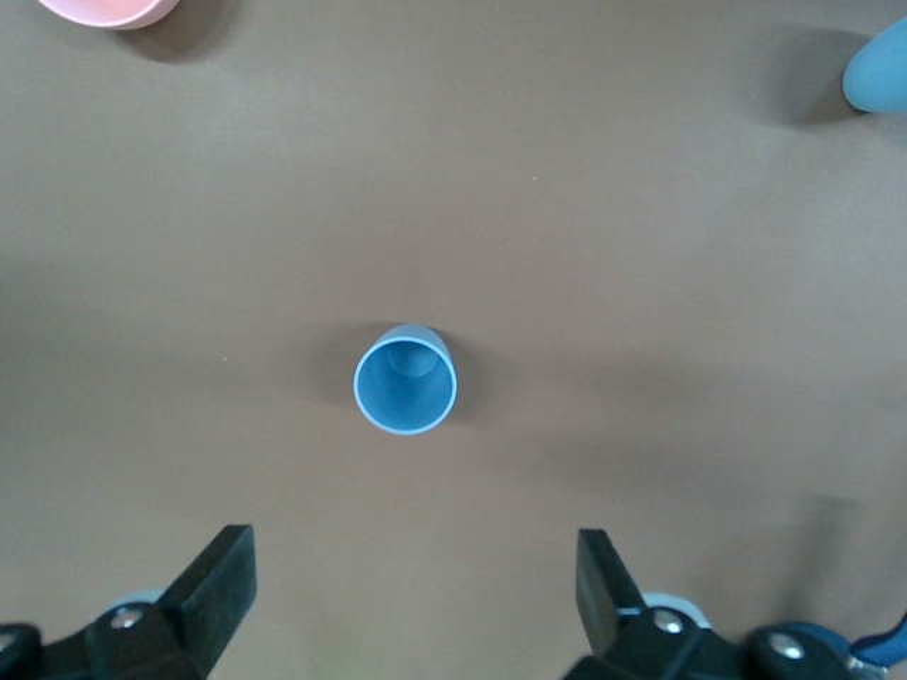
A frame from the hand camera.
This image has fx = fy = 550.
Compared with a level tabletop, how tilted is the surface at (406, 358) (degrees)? 4
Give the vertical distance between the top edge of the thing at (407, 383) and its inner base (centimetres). 10
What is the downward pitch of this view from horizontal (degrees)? 76
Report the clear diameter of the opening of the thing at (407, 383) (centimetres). 7
